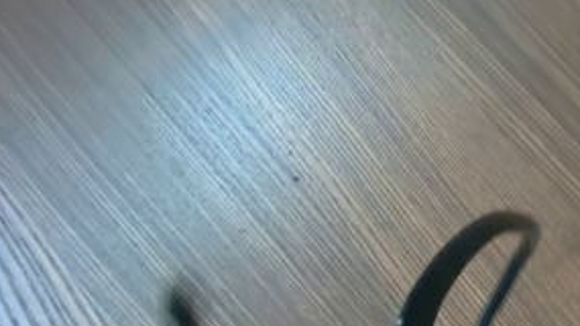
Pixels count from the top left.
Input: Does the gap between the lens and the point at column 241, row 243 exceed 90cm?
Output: no
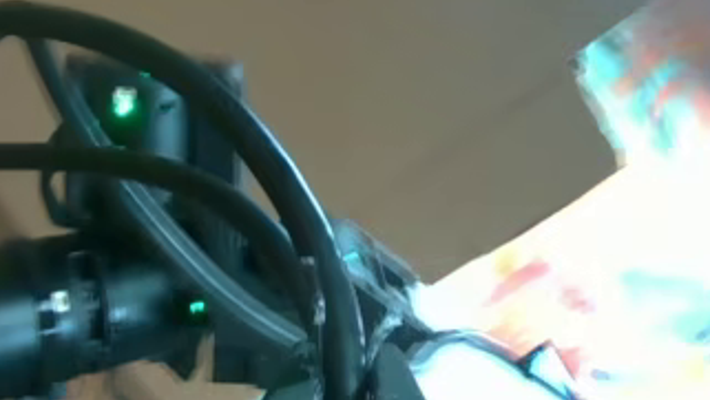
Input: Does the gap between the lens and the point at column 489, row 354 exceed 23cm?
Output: yes
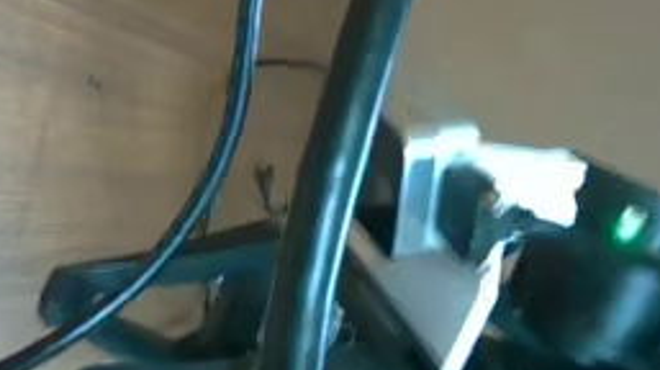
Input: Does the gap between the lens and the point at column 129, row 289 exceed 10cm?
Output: yes
